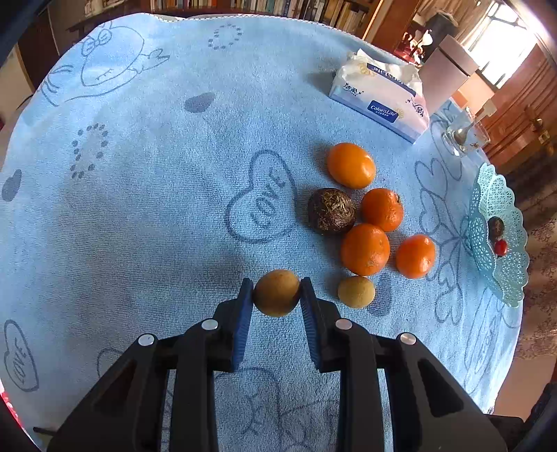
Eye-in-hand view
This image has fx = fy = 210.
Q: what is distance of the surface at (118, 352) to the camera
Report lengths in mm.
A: That's 108 mm.
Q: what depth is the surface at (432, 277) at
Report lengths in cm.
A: Around 17.6 cm.
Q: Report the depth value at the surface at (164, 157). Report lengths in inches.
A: It's roughly 6.2 in from the lens.
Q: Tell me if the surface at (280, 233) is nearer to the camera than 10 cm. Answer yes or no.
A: No.
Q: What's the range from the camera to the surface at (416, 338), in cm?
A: The camera is 6.2 cm from the surface at (416, 338).
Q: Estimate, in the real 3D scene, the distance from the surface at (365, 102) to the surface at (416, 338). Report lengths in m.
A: I'd say 0.238 m.
